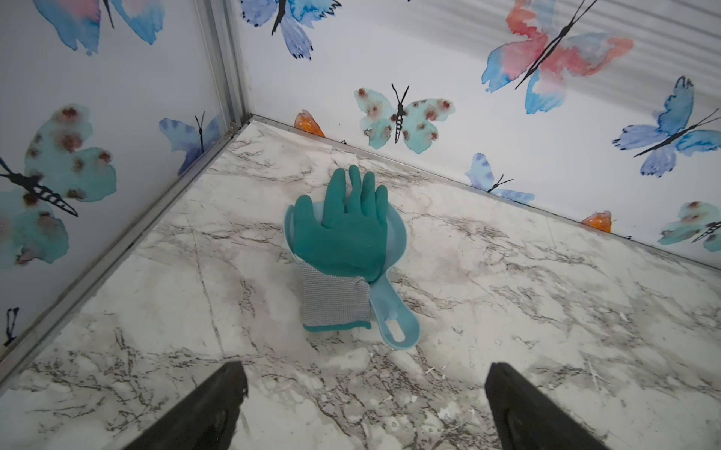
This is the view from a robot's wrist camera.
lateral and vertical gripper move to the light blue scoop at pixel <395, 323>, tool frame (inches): right 1.3 and down 4.1
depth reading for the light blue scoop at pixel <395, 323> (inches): 9.9
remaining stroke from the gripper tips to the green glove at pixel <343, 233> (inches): 7.9
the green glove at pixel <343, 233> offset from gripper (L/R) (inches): left 0.9
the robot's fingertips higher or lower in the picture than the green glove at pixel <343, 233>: lower
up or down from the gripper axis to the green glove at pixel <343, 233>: down
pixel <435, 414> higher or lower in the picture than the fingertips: lower
